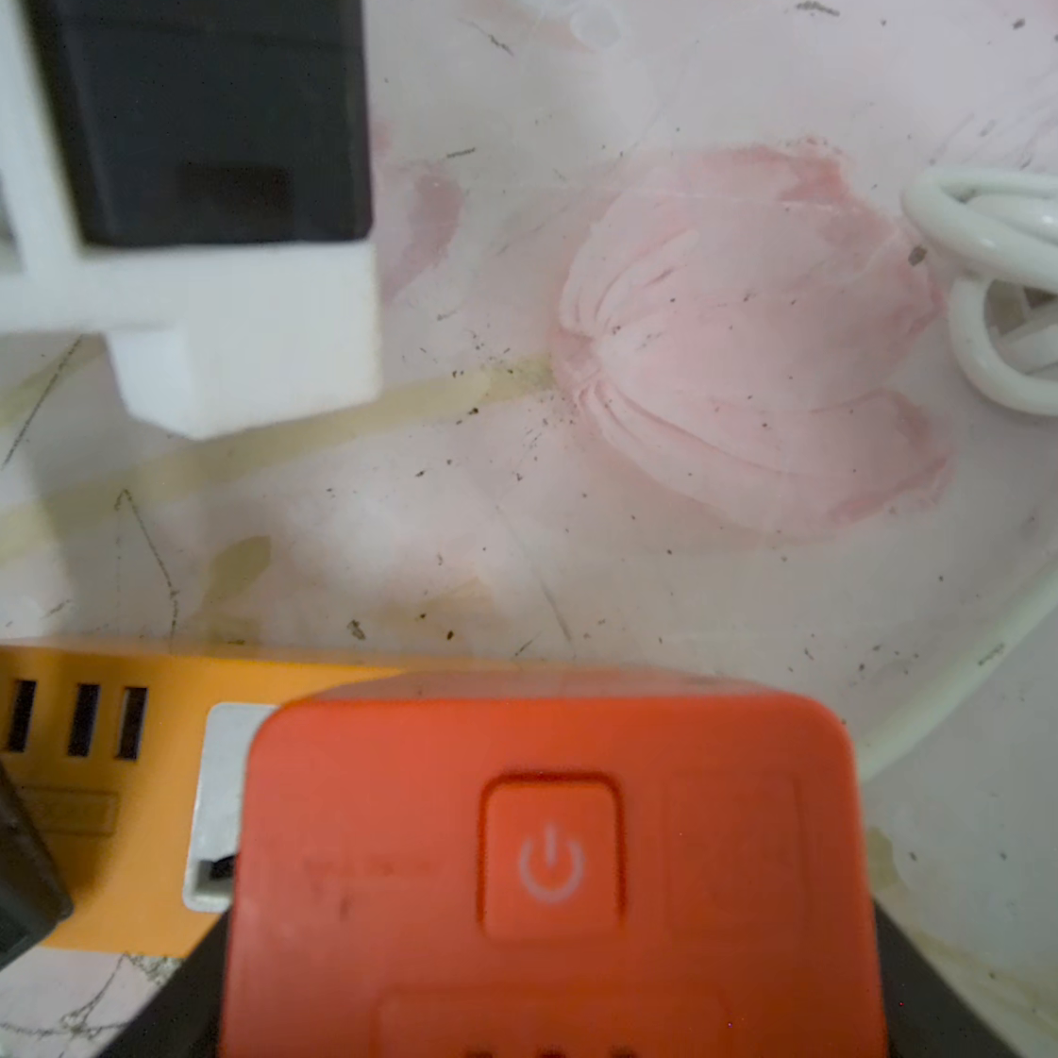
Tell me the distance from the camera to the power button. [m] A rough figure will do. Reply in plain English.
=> It's 0.06 metres away.
